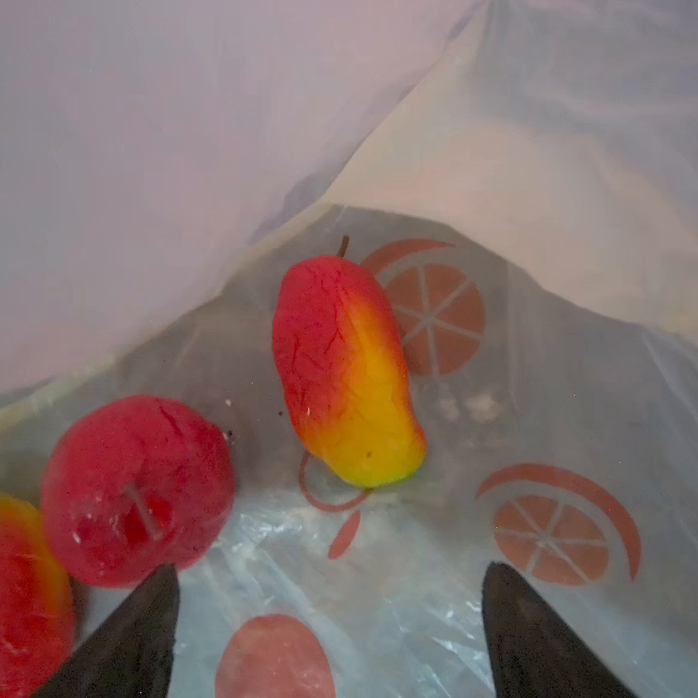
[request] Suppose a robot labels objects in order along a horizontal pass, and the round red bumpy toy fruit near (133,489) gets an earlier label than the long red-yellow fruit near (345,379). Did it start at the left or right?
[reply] left
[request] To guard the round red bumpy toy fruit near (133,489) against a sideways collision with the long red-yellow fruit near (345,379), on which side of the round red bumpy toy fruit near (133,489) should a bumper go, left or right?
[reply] right
